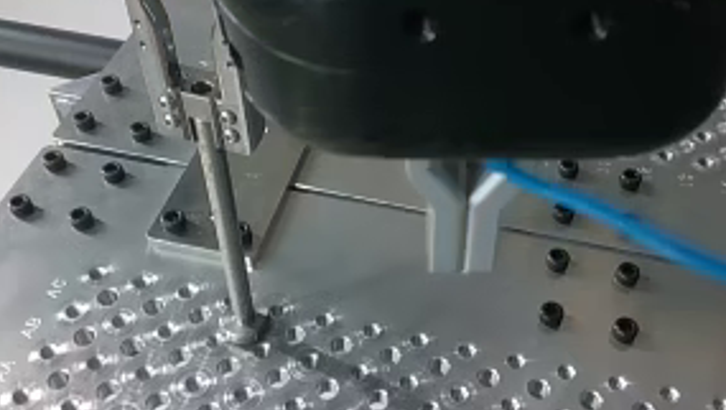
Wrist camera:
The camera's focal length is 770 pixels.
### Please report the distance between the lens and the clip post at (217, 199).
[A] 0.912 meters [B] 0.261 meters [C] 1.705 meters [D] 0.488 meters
[B] 0.261 meters

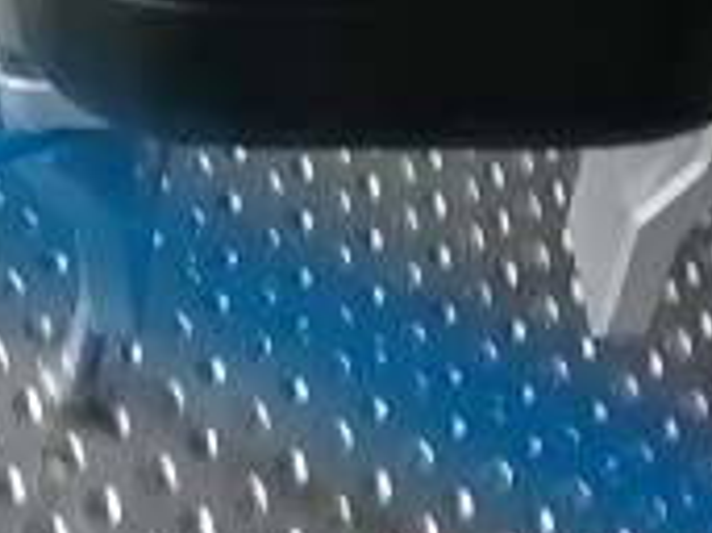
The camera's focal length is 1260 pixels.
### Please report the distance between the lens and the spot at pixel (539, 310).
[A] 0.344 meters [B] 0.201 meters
[A] 0.344 meters

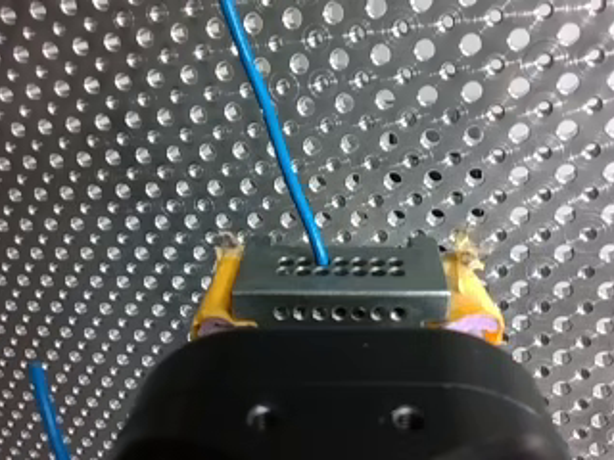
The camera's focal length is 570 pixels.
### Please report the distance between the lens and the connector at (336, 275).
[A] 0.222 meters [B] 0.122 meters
[B] 0.122 meters

